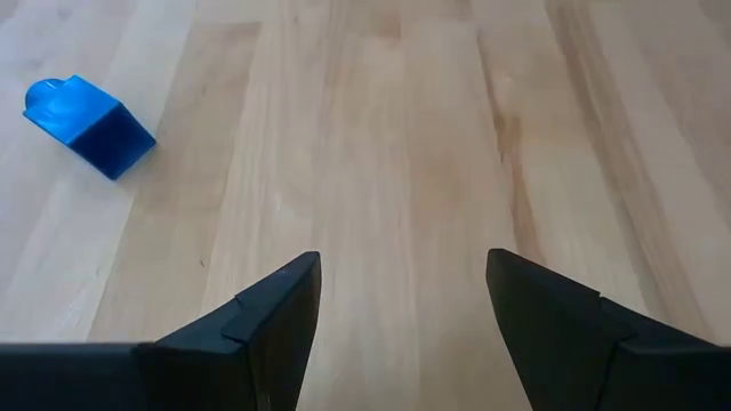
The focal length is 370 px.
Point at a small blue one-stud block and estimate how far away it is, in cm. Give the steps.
Position in the image: (80, 114)
Edges: (69, 146), (107, 94)
Span in the image = sqrt((107 - 69)**2 + (146 - 94)**2) = 64 px
True span ~ 3.0 cm
Depth = focal length * true span / span in the image = 370 * 3.0 / 64 = 17.3 cm
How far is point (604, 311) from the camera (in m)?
0.068
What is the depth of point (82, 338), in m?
0.157
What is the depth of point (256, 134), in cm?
20.4
